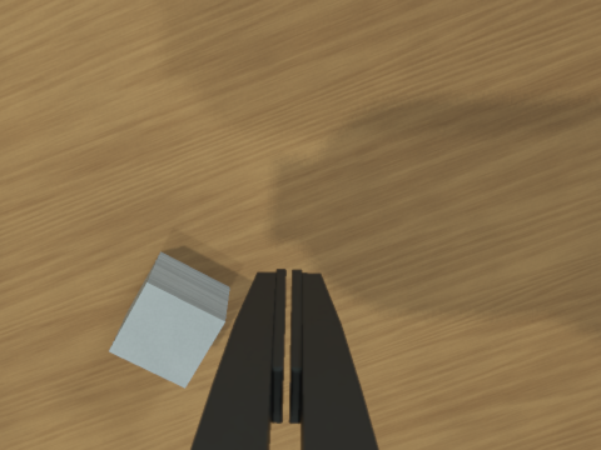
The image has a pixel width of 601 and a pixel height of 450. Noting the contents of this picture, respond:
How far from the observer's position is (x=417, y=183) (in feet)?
0.685

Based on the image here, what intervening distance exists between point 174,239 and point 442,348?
98 mm

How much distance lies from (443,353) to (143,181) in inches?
4.59

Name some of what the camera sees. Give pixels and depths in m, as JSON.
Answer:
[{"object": "block", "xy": [172, 320], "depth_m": 0.191}]

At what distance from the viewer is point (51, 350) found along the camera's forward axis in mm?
221

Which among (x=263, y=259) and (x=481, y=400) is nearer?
(x=263, y=259)

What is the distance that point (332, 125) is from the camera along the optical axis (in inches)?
7.95

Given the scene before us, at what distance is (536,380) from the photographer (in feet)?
0.765

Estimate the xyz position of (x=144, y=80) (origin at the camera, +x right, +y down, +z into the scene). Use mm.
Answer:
(-47, -43, 195)

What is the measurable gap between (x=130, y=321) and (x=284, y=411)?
7.1 centimetres

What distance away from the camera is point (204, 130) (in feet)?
0.657

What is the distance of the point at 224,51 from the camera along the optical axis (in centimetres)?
19.4

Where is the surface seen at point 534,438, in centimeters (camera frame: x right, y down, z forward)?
(8.4, 7.7, 24.0)

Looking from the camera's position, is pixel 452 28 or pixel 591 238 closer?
pixel 452 28

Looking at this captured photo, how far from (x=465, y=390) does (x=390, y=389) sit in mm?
26

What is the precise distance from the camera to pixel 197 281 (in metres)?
0.206

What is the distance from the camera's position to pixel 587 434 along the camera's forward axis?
24.1 centimetres
